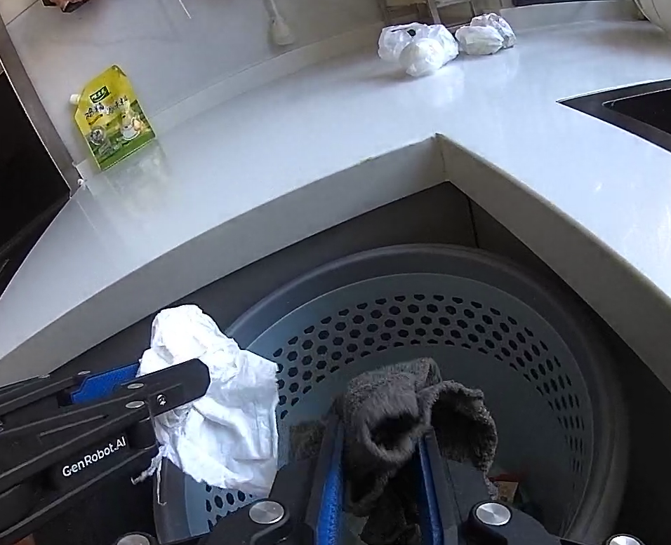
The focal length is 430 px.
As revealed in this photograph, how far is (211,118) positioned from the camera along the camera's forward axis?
0.646m

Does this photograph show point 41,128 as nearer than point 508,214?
No

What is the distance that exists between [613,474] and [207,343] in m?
0.183

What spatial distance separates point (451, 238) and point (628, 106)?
0.580 ft

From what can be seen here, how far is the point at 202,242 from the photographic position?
0.276 meters

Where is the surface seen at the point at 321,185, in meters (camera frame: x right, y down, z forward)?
(-0.009, -0.056, 0.274)

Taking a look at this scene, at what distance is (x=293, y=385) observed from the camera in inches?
13.24

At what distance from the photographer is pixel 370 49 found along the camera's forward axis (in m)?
0.687

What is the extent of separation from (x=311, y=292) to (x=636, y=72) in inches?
13.66

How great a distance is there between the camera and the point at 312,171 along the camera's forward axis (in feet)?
0.939

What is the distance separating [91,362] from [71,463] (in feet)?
0.779

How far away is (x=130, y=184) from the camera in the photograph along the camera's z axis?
1.643ft

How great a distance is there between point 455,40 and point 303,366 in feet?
1.288

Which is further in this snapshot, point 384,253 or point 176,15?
point 176,15

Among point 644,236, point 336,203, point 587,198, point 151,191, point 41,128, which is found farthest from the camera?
point 41,128

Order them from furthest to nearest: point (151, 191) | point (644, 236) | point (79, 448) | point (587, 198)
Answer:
1. point (151, 191)
2. point (587, 198)
3. point (644, 236)
4. point (79, 448)

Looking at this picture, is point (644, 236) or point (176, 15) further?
point (176, 15)

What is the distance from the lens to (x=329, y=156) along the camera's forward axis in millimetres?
298

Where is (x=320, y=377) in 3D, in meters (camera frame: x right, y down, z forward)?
(-0.013, 0.086, 0.348)

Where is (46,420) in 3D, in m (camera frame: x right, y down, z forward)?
(-0.096, 0.044, 0.112)

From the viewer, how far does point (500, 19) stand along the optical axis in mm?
416

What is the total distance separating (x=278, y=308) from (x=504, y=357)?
6.52 inches

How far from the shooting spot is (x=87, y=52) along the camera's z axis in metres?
0.641
